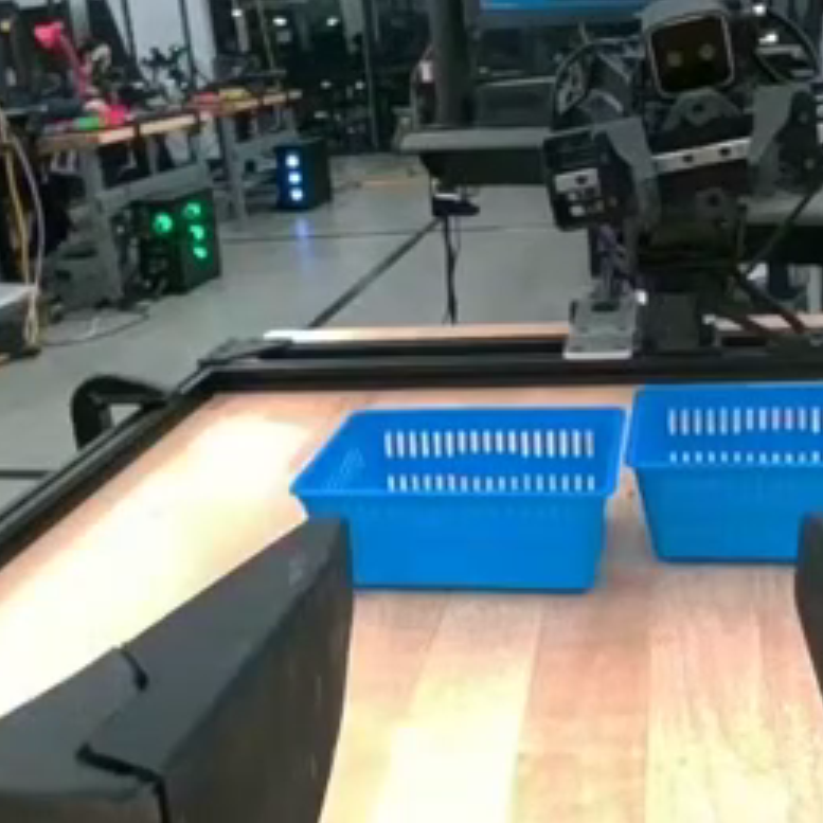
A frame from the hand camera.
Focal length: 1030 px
> Depth reading at the blue slatted plastic tray located at (471, 522)? [inches] Reply in plain English.
Roughly 18.4 inches.
> narrower than 2.5 inches, the blue slatted plastic tray located at (471, 522)? Answer yes or no.
no
